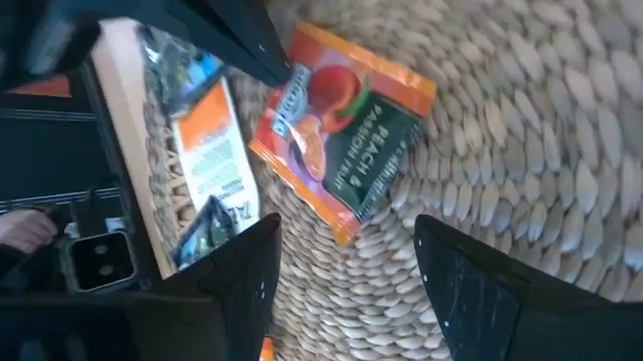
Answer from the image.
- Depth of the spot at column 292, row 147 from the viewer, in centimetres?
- About 14.4 centimetres.
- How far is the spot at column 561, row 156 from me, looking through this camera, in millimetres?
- About 87 millimetres from the camera.
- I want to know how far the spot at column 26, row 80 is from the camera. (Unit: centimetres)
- That's 13.5 centimetres.
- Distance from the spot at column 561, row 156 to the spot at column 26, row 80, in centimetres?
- Looks like 19.7 centimetres.
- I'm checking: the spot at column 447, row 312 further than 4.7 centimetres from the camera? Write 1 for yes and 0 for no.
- 1
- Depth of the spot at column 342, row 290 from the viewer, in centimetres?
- Depth: 14.0 centimetres.
